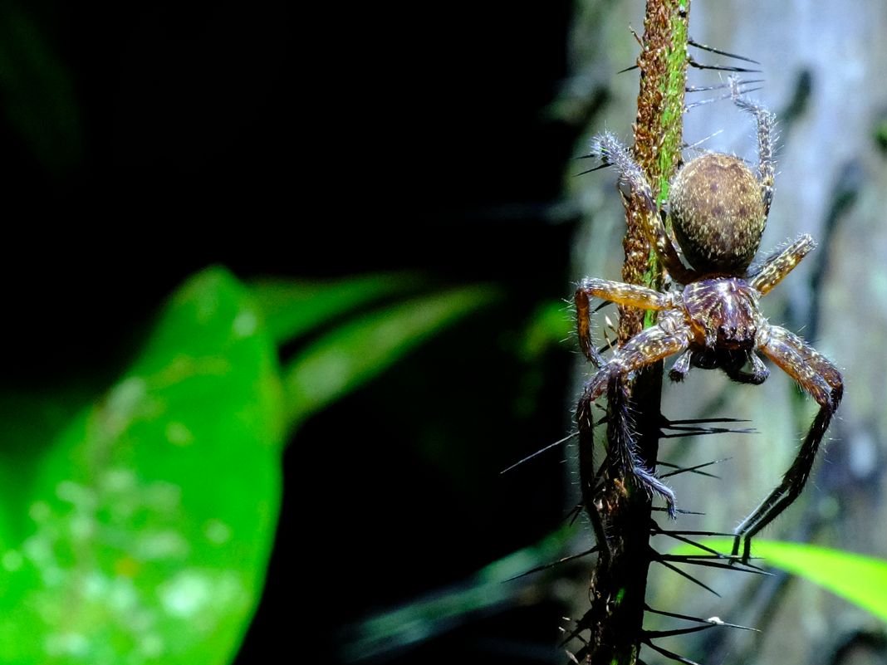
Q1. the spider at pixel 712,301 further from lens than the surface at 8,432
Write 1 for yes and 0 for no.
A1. 0

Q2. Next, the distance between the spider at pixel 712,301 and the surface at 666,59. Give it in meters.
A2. 0.064 m

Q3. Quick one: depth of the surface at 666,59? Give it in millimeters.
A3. 138 mm

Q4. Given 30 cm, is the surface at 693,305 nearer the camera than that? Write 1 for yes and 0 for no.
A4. 1

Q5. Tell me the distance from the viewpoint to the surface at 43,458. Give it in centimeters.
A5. 26.0 cm

